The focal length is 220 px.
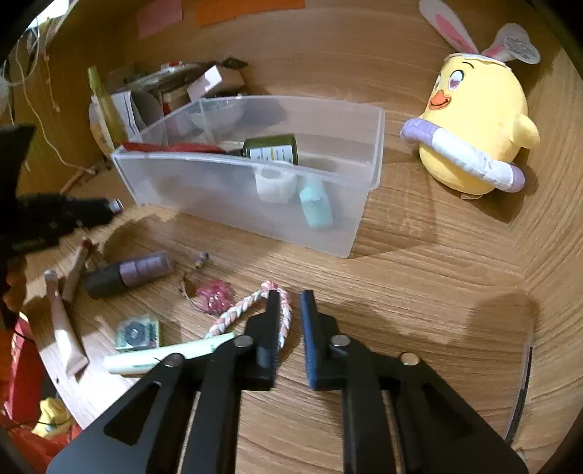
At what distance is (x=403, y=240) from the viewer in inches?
6.91

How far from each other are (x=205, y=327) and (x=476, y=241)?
25.5cm

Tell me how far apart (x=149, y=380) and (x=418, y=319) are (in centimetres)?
15.7

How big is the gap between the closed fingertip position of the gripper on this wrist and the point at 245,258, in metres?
0.062

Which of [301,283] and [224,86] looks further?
[224,86]

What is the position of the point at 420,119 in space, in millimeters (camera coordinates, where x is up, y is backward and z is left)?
(126, -176, -137)

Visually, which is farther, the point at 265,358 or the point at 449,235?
the point at 449,235

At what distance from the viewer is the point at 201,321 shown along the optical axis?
142mm

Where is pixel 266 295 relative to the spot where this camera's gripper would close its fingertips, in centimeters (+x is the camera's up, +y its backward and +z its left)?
(0.1, -2.0, 1.5)

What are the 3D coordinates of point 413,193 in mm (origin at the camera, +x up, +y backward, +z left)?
(54, -216, -138)

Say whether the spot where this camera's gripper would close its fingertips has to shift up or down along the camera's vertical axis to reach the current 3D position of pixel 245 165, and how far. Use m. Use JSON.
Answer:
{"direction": "up", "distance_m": 0.083}

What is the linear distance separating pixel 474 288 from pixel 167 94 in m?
0.477

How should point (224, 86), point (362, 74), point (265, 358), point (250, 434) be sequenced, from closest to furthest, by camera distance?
point (265, 358)
point (250, 434)
point (362, 74)
point (224, 86)

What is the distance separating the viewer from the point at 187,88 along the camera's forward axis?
0.941 feet

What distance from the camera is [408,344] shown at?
0.121 m

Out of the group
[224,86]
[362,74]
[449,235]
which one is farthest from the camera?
[224,86]

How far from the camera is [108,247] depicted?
7.65 inches

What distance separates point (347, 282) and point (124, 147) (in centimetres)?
23.9

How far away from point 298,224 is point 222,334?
0.092 m

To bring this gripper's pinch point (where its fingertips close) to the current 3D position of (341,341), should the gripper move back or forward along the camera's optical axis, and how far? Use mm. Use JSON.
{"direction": "back", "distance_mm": 53}

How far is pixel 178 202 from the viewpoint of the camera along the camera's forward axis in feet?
0.660

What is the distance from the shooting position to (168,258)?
6.51 inches

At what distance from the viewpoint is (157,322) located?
0.135 m

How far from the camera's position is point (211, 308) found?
0.148 m

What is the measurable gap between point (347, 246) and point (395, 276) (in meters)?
0.045

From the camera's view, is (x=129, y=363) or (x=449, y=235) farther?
(x=449, y=235)

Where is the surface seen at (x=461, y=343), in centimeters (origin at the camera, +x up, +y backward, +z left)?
(-7.2, -11.3, -12.5)
